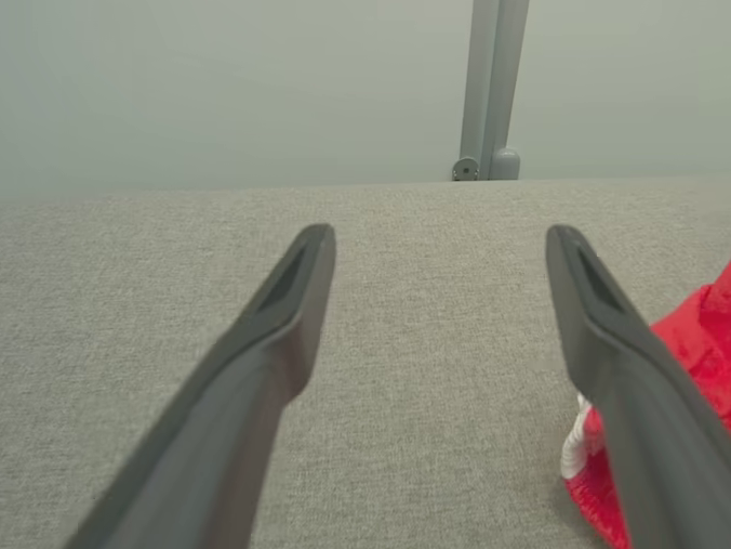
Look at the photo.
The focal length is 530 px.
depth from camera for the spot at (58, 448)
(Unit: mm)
226
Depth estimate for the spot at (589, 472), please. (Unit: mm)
190
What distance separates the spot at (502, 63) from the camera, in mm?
630
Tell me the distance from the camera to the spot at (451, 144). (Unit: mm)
686
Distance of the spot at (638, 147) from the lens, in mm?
712
